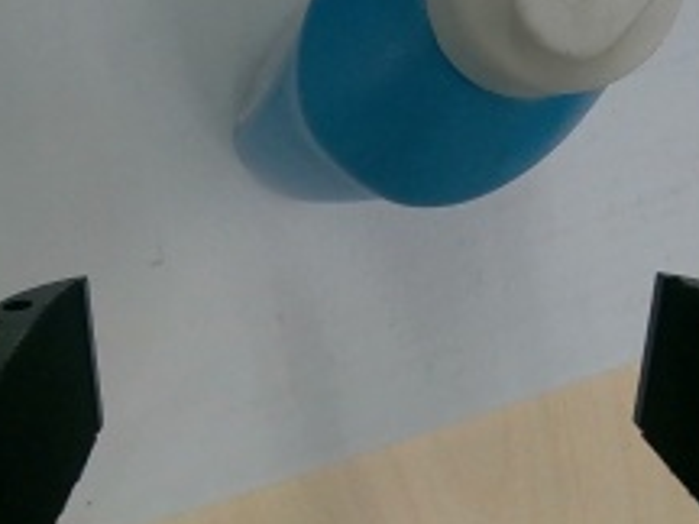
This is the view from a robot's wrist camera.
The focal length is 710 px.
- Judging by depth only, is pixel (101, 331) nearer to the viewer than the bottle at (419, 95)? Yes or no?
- No.
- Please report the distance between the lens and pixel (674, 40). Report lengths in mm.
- 307 millimeters.
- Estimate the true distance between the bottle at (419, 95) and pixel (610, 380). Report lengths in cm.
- 26.4 centimeters.
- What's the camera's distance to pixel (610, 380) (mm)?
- 335 millimeters.
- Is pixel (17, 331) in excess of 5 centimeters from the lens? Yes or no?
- Yes.
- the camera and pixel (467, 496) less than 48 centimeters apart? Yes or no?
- Yes.
